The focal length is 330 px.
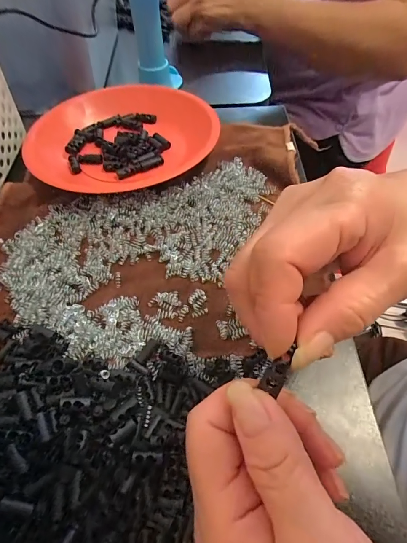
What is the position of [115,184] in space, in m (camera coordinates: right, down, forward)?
(-0.088, -0.087, 0.333)

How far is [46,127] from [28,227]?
0.14 metres

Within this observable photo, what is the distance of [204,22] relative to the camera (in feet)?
1.75

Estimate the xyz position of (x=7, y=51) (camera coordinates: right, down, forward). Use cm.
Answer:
(-24.9, -27.9, 42.0)

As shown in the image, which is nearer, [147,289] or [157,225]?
[147,289]

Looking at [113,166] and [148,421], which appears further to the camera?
[113,166]

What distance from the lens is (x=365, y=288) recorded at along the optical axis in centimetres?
14.0

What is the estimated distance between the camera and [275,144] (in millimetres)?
361

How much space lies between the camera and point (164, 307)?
256mm

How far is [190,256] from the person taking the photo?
28.1 centimetres

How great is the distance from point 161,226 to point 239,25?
426 mm

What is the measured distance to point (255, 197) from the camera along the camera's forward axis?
31.7 cm

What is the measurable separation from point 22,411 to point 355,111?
0.74 meters

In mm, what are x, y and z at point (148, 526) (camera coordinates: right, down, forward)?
(-30, 139, 181)

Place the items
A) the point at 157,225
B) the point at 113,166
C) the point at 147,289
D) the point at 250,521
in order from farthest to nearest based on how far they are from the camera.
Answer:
the point at 113,166, the point at 157,225, the point at 147,289, the point at 250,521

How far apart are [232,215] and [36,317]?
183mm

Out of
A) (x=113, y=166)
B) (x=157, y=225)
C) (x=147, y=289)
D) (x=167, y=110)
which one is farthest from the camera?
(x=167, y=110)

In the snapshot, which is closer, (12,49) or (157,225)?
(157,225)

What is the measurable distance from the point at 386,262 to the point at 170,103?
0.34 meters

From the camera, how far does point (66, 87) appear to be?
45.1cm

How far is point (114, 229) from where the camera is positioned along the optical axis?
29.9cm

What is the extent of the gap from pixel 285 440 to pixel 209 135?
302 millimetres

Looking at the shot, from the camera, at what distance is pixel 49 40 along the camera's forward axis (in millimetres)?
403
